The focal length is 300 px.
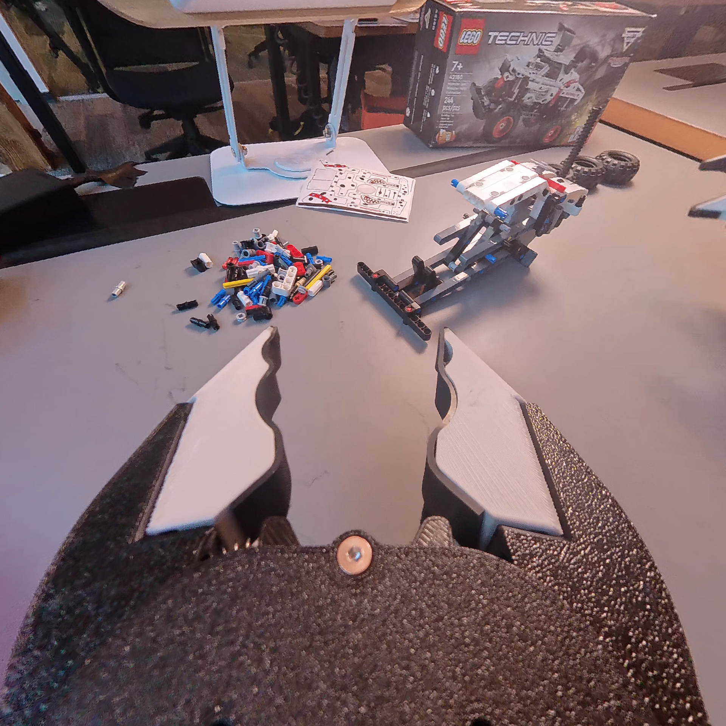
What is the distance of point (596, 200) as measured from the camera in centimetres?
39.3

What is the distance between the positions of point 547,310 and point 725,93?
762 mm

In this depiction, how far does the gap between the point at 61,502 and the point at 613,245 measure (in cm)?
51.8

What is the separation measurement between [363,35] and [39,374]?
1.73m

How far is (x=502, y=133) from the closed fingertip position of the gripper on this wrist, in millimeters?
500

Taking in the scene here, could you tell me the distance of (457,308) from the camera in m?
0.27

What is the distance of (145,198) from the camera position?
1.181 feet

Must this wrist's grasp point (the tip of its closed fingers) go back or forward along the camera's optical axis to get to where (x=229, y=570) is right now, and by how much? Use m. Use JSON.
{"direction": "back", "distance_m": 0.103}

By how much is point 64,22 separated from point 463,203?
179.03 inches

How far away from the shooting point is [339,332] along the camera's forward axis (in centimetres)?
25.1

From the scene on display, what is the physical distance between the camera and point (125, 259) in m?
0.29

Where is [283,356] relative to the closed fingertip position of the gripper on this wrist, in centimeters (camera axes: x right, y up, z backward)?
(-6.1, -1.0, -8.2)

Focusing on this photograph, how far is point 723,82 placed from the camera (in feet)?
2.07

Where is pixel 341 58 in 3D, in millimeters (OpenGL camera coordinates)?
(-26, 360, -361)

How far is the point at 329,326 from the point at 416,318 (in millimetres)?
72

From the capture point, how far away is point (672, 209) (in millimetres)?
384

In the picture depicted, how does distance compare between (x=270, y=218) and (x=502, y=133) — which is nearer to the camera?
(x=270, y=218)

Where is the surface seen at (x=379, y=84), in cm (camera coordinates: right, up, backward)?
(10.8, 187.0, -204.5)

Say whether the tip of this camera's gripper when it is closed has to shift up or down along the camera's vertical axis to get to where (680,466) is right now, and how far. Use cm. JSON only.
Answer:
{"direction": "down", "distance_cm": 8.1}

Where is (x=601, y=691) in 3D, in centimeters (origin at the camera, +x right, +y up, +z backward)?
(3.0, -4.2, -3.9)

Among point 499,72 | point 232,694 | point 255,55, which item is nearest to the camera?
point 232,694

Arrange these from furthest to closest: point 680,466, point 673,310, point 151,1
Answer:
point 673,310, point 151,1, point 680,466

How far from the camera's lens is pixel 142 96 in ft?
4.41

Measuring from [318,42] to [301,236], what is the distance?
1.73 meters

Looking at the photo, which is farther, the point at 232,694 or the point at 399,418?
the point at 399,418

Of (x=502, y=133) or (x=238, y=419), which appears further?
(x=502, y=133)

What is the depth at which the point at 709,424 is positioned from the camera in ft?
0.70
